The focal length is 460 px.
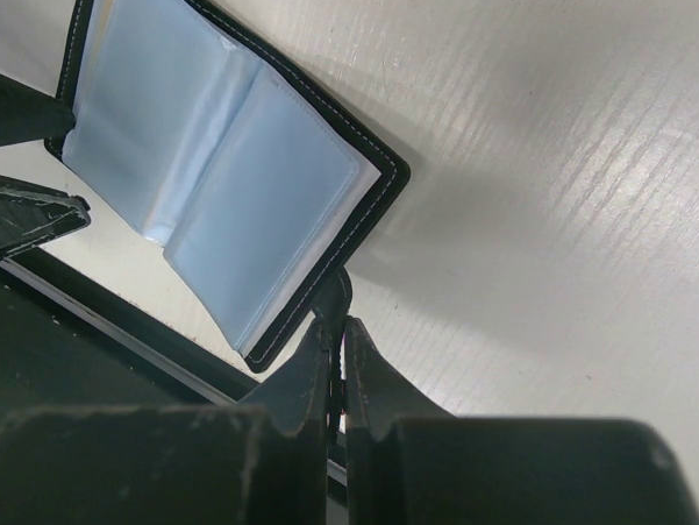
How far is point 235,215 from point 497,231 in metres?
0.098

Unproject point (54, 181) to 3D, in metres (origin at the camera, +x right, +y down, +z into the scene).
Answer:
(-0.147, -0.041, 0.223)

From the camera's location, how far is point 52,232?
158 mm

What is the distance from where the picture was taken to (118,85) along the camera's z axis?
181 millimetres

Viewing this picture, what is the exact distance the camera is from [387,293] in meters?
0.179

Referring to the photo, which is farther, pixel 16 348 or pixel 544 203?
pixel 16 348

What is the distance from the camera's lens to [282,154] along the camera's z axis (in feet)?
0.526

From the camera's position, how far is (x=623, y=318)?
15.2 cm

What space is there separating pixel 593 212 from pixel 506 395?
75mm

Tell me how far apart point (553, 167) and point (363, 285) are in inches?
3.14

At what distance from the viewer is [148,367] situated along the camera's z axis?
24.4 centimetres

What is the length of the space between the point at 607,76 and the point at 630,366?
3.74 inches

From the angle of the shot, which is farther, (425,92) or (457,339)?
(457,339)

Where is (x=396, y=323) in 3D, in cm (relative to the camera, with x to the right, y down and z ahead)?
(1.8, 2.4, 18.1)

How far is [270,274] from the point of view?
165 millimetres

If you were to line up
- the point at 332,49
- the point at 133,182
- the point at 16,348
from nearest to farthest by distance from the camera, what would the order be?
the point at 332,49
the point at 133,182
the point at 16,348

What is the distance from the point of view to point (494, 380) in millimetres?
174

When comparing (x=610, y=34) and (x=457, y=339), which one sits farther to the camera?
(x=457, y=339)

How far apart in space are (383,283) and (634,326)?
87 mm

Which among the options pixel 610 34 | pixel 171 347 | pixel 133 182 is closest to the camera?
pixel 610 34

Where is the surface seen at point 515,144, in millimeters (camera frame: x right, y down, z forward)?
(54, -38, 148)

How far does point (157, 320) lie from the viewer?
0.229 metres

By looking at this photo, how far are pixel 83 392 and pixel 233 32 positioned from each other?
0.721ft
